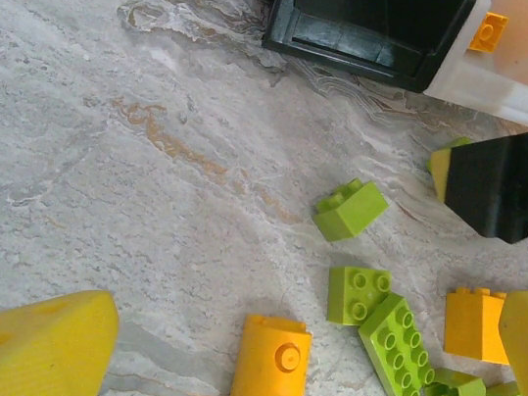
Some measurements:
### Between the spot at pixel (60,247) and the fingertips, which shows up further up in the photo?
The spot at pixel (60,247).

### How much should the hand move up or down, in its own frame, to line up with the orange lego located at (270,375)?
Down by 4 in.

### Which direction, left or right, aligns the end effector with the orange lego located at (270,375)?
Left.

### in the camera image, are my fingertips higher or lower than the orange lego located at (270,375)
Higher.

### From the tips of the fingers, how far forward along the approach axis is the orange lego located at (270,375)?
About 2 in.

